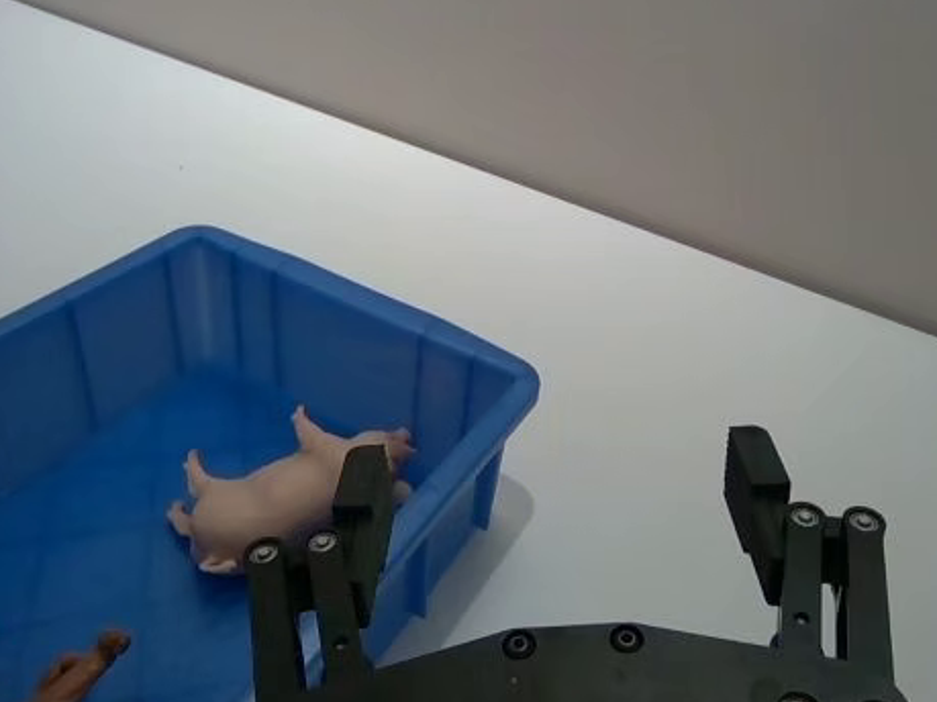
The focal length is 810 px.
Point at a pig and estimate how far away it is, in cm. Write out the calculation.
Position in the image: (282, 498)
Opposite edges: (175, 529), (386, 432)
Size in pixels = sqrt((386 - 175)**2 + (529 - 432)**2) = 232 px
Actual size ~ 8.6 cm
Distance = focal length * actual size / size in pixels = 810 * 8.6 / 232 = 30.0 cm
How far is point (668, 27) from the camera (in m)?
0.504
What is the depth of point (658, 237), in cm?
54.7
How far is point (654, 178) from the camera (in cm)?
55.9
